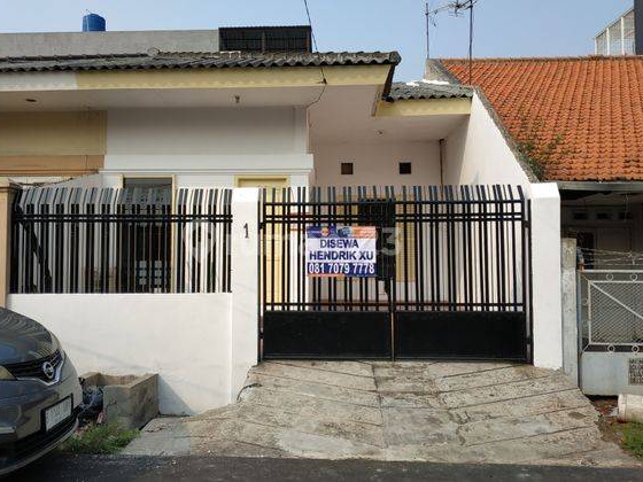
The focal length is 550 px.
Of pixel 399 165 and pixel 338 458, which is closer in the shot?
pixel 338 458

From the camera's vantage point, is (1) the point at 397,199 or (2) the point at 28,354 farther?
(1) the point at 397,199

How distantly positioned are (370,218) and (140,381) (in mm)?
3209

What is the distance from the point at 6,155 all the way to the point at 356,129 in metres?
6.44

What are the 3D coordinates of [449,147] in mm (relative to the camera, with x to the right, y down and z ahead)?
(2648, -1943, 11530)

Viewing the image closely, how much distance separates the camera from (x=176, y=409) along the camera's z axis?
646 centimetres

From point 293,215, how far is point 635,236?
22.4 feet

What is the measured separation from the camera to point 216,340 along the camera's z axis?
6480 millimetres

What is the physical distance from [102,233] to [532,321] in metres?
5.20

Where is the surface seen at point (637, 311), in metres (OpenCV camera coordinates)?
(3.74, 0.84, 6.71)

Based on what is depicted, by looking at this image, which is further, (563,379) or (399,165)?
(399,165)

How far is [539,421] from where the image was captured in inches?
207

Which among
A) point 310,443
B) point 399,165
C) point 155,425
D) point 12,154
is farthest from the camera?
point 399,165

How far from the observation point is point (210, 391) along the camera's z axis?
254 inches

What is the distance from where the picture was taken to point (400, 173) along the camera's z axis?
39.3 feet

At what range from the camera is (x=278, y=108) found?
9395 millimetres

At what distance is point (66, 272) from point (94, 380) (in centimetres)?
142

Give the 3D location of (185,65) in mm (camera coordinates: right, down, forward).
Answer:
(-2052, -2639, 8149)

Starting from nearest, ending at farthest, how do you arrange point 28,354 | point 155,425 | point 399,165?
point 28,354
point 155,425
point 399,165

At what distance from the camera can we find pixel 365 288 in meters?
6.54

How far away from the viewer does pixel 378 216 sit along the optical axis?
21.6 ft

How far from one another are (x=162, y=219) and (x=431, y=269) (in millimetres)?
3298

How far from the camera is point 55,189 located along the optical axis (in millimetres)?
6675
